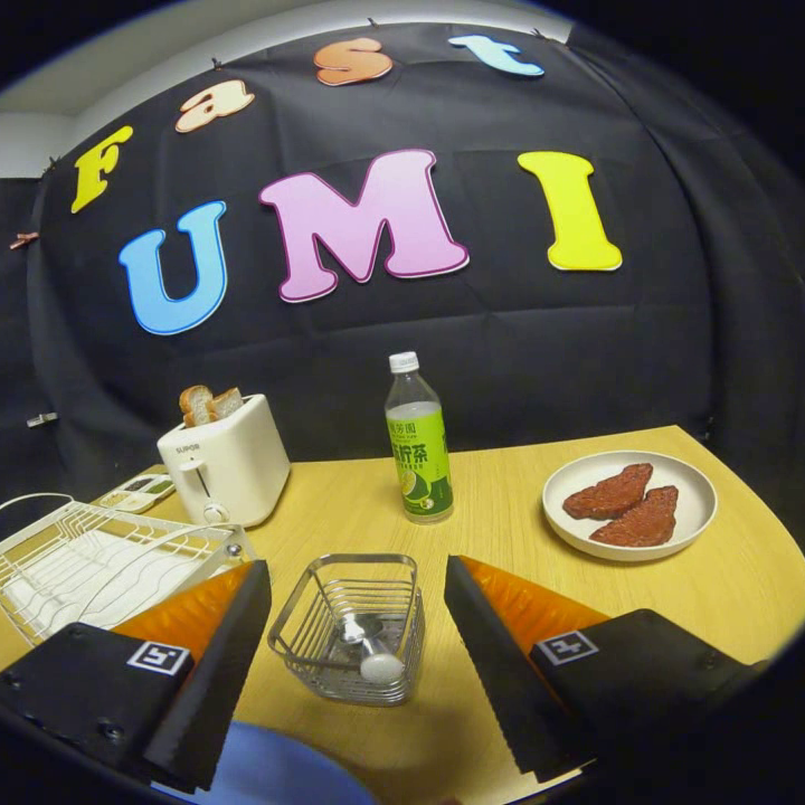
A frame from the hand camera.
Q1. Would the green-labelled bottle go between two walls 1.7 inches apart?
A1. no

Q2. Of the two, the white toaster and the green-labelled bottle, which is closest to the camera?
A2. the green-labelled bottle

